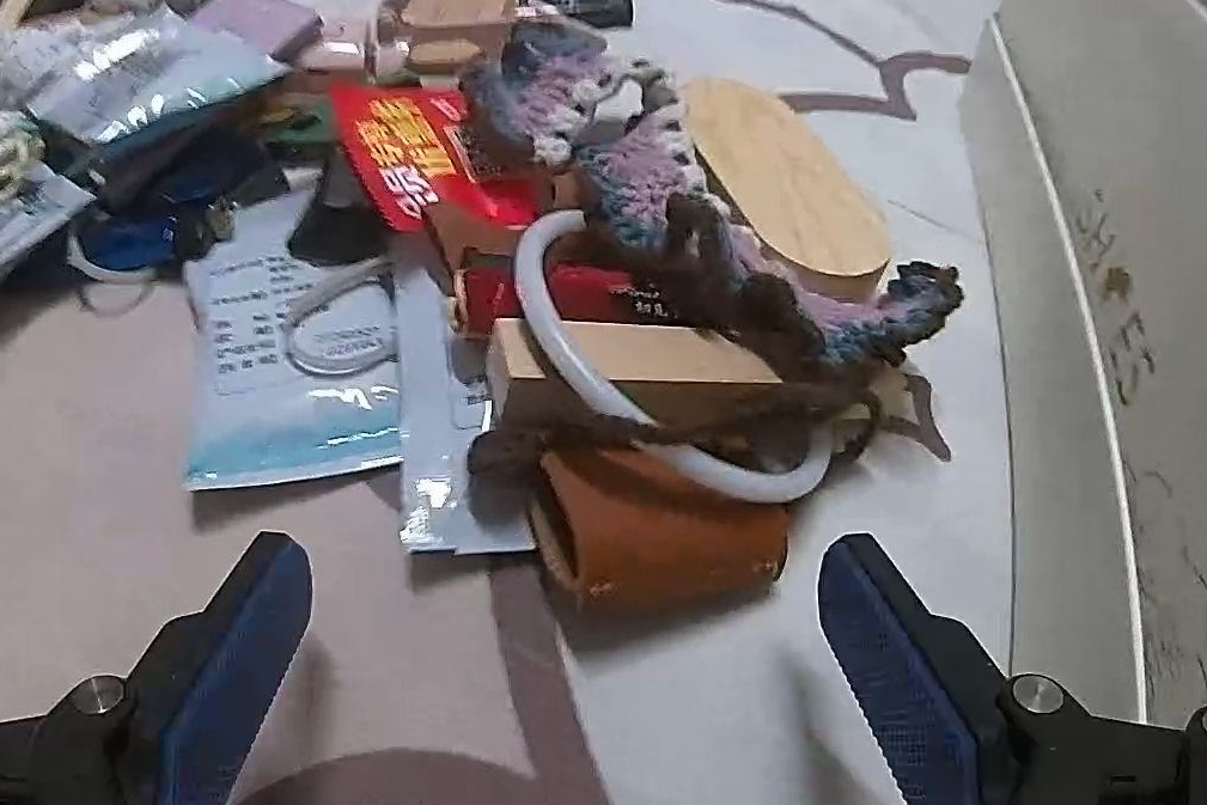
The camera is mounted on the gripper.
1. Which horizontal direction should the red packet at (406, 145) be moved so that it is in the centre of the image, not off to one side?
right
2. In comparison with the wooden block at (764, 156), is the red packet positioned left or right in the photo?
left
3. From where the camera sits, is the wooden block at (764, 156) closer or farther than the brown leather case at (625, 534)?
farther
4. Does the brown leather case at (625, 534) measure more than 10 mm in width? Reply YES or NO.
YES
